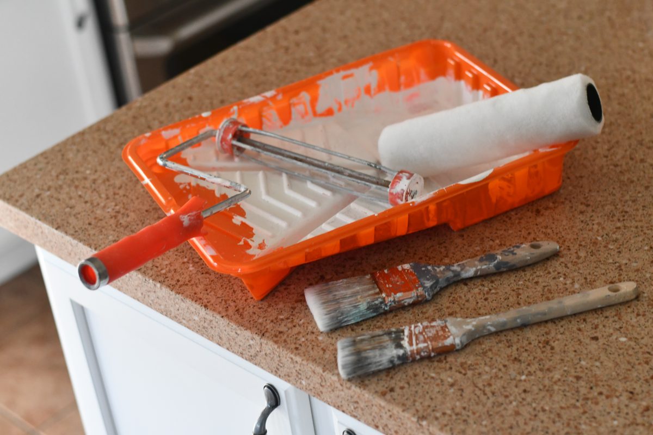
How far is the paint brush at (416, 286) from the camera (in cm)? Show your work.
Opposite edges: (310, 312), (559, 249)
True span across the view ≈ 24.1 cm
Apparent span = √((559 − 310)² + (312 − 249)²) = 257 px
Focal length ≈ 1450 px
Depth = focal length × true span ÷ apparent span = 1450 × 24.1 ÷ 257 = 136.0 cm
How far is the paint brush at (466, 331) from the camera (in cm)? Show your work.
Opposite edges: (337, 361), (639, 293)
True span across the view ≈ 27.9 cm
Apparent span = √((639 − 337)² + (361 − 293)²) = 310 px
Depth = focal length × true span ÷ apparent span = 1450 × 27.9 ÷ 310 = 130.5 cm
